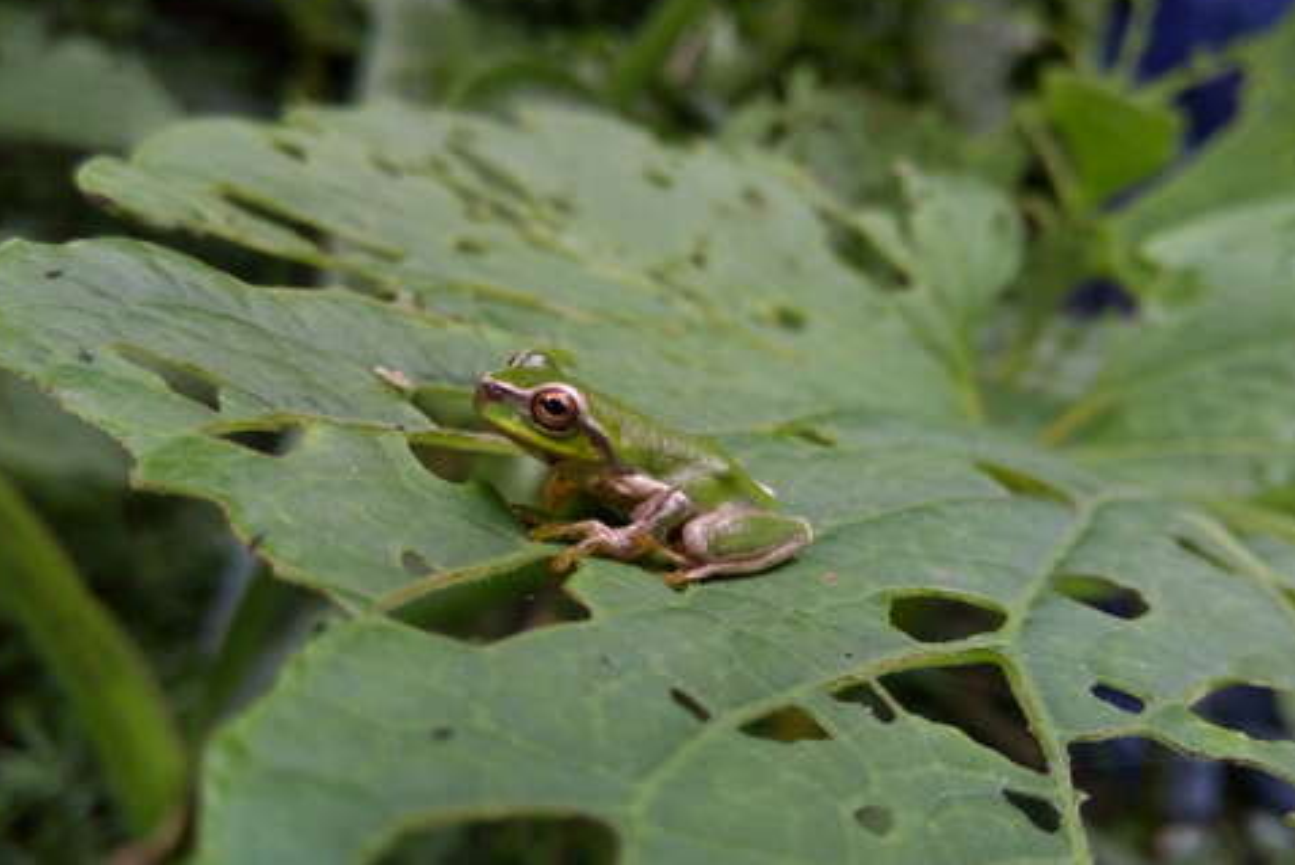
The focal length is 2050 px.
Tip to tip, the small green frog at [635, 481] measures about three centimetres.
